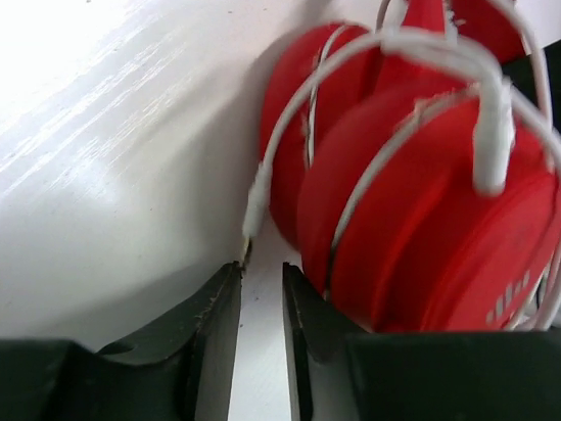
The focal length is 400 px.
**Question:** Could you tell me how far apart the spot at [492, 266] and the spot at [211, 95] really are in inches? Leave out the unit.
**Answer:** 3.7

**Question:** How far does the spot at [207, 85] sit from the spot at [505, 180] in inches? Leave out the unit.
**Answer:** 3.4

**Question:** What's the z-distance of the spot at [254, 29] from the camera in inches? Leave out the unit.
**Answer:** 5.2

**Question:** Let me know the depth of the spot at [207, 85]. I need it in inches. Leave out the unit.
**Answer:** 4.9

